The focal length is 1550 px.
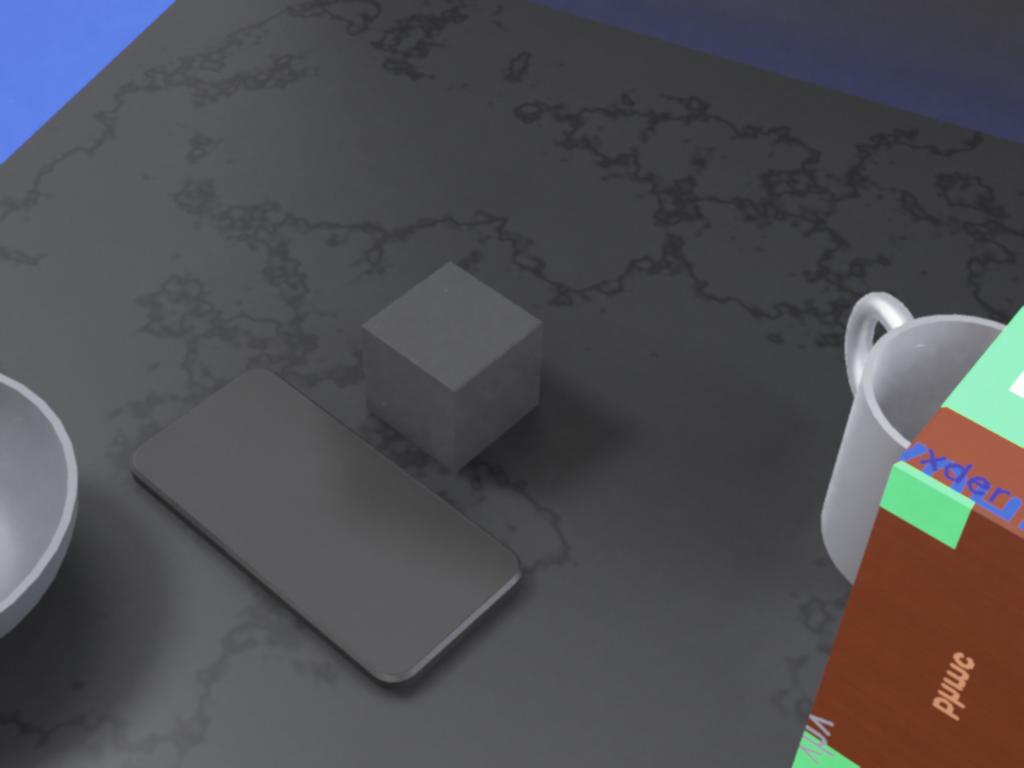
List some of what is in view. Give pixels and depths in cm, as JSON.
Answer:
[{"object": "block", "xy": [452, 365], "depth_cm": 55.4}]

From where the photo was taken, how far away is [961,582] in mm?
243

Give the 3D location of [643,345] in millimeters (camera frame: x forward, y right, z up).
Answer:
(628, 53, 16)

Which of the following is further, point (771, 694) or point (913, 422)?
point (913, 422)

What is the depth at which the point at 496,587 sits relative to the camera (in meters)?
0.538

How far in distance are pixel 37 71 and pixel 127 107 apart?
5.137 feet

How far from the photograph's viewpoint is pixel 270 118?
0.719 meters

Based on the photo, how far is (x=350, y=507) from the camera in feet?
1.834

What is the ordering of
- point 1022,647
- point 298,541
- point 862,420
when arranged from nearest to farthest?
1. point 1022,647
2. point 862,420
3. point 298,541

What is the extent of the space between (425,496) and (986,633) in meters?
0.335

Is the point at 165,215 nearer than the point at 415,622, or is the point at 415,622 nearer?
the point at 415,622

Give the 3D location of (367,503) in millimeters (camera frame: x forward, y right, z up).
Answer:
(560, -52, -43)

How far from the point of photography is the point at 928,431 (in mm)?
240

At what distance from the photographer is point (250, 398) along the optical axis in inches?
23.33

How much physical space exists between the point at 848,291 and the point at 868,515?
0.153 metres

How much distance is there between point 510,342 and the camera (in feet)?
1.844

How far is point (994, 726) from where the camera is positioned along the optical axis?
0.259 meters

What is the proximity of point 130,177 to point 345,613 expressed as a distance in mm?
259
